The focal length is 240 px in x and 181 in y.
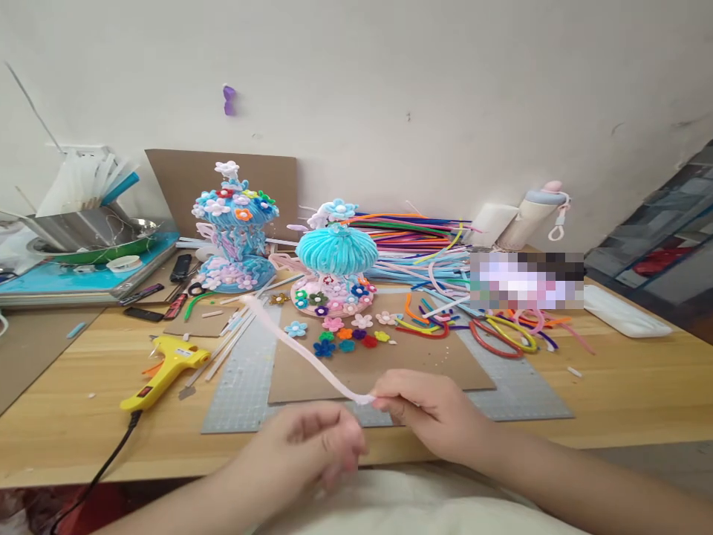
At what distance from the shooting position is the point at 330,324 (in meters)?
0.402

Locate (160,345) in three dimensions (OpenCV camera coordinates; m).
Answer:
(-0.294, 0.154, 0.326)

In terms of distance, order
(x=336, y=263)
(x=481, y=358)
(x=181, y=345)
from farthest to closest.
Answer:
1. (x=481, y=358)
2. (x=181, y=345)
3. (x=336, y=263)

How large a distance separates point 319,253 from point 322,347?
199mm

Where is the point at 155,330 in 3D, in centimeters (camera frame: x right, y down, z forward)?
(-34.5, 14.1, 37.0)

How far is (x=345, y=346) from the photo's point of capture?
0.367 meters

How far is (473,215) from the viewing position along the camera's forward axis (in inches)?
27.12

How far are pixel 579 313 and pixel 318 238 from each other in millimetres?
537

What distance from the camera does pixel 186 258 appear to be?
0.515 metres

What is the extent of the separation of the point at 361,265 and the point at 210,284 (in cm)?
34.1

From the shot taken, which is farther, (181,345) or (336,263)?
(181,345)

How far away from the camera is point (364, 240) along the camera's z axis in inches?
12.26

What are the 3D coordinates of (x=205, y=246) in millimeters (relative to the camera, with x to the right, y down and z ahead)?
(-365, -67, 532)

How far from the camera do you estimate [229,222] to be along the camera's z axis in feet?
1.169

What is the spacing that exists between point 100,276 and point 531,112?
1.013 meters

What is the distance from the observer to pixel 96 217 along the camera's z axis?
41.4cm

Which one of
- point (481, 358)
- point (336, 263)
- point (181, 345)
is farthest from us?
point (481, 358)

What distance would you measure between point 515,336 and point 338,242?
0.371m

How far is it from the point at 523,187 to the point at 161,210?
2.969ft

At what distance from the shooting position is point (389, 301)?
0.475m

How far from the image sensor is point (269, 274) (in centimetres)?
50.7
